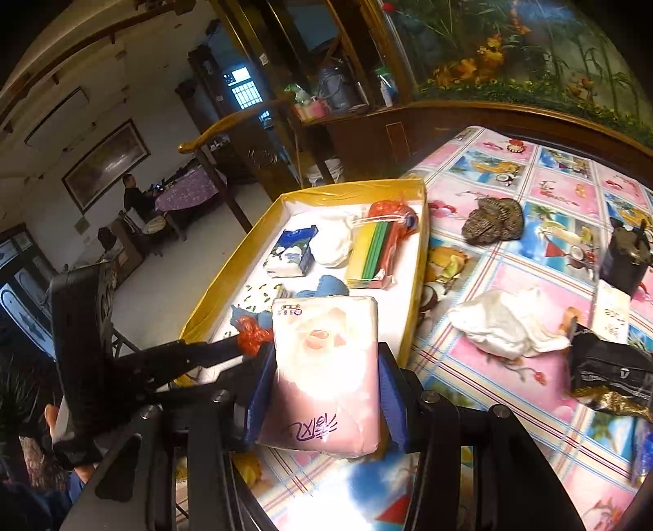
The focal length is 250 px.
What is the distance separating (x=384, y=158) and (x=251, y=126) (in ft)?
3.180

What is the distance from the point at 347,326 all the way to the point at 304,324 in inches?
0.81

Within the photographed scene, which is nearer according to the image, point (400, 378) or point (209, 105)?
point (400, 378)

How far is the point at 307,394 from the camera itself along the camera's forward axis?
10.3 centimetres

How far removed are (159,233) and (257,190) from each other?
1.674 meters

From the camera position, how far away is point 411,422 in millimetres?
68

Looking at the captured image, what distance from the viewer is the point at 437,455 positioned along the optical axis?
50 mm

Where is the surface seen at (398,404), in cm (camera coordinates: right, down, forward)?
(2.6, 4.2, 7.7)

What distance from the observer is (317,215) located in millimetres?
382

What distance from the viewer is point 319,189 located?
1.211 feet

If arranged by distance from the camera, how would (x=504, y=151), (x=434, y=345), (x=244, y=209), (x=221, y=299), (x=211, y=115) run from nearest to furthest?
(x=434, y=345), (x=221, y=299), (x=504, y=151), (x=244, y=209), (x=211, y=115)

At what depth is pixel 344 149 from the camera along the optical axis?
1.593 metres

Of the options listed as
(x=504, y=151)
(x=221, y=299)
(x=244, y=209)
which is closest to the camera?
(x=221, y=299)

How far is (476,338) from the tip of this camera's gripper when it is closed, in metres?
0.105

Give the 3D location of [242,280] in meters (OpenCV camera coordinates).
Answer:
(-0.110, -0.003, 0.334)

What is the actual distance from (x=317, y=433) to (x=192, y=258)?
290.0 centimetres

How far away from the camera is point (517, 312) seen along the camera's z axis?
0.565 ft

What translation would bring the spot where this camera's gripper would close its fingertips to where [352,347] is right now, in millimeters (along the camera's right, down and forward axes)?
(13, -7, -19)

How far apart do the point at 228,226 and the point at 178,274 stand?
820 mm

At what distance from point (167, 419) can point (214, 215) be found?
147.27 inches

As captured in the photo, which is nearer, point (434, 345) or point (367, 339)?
point (367, 339)

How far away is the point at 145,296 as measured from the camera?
2.450 metres

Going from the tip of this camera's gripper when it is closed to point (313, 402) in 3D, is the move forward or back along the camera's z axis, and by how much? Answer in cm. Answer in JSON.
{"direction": "back", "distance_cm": 2.8}

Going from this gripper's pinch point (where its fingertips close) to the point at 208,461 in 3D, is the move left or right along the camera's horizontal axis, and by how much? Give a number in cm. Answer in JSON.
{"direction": "left", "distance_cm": 3.2}

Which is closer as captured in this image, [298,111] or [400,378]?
[400,378]

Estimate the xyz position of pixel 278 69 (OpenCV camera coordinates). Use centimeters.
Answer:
(-35.9, -176.2, 149.2)

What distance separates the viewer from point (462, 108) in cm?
89.5
